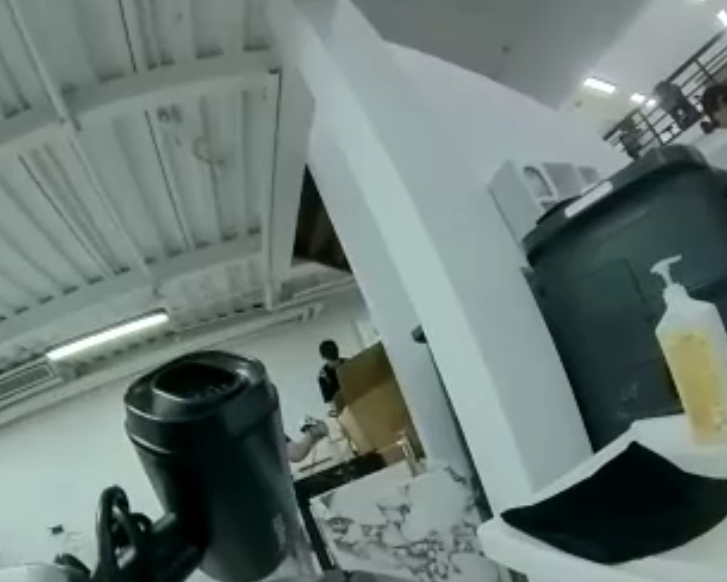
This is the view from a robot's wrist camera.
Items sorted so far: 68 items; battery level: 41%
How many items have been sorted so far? So far, 68 items have been sorted.
How far does the spot at (232, 261) lie from the point of view of this shot, in cm? A rough figure will do. 329 cm
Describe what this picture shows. A tilted view of a white indoor workspace shows a black cylindrical object in the foreground, a pump bottle of yellow liquid and a black cloth on a white surface, a large dark bin, and people in the background.
In terms of depth, which comes first from the camera: the spot at (465, 172) or the spot at (256, 449)? The spot at (256, 449)
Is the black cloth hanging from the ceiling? No
How far is the spot at (625, 497) from where the picture was taken, in cm? A rough figure will do. 40 cm
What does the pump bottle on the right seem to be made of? Clear plastic
